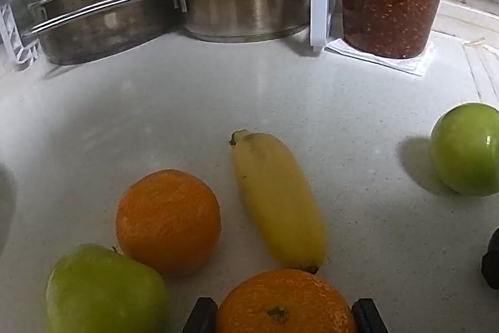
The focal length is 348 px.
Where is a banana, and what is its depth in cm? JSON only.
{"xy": [278, 201], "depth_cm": 14.4}
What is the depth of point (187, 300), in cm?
13.9
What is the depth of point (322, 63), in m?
0.28
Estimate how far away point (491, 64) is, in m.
0.31
